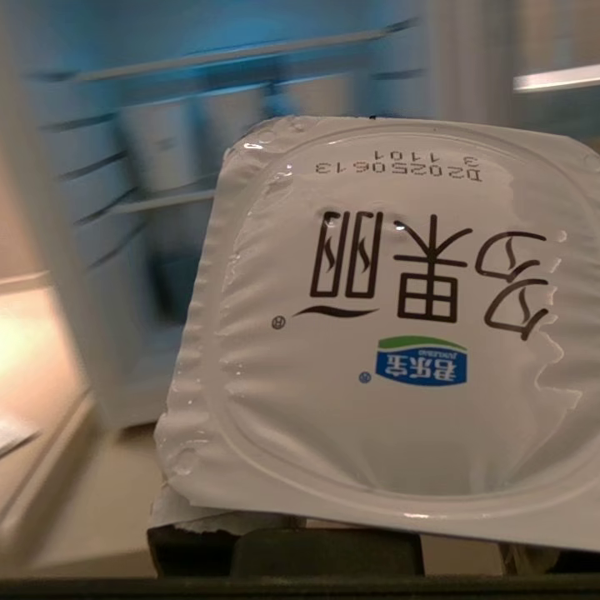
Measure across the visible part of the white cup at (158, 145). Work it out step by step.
Physical size ≈ 6.4 cm
Edge pixels: (133, 150), (195, 140)
Size in pixels = √((195 − 133)² + (150 − 140)²) = 63 px
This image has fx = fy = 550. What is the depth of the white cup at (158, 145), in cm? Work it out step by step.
Distance from the camera = focal length × physical size ÷ size in pixels = 550 × 6.4 ÷ 63 = 55.9 cm
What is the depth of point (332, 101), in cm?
52.0
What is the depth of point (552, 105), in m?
0.532
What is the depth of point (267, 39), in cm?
59.4
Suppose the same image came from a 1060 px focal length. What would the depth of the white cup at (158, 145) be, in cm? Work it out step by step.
Distance from the camera = focal length × physical size ÷ size in pixels = 1060 × 6.4 ÷ 63 = 107.7 cm
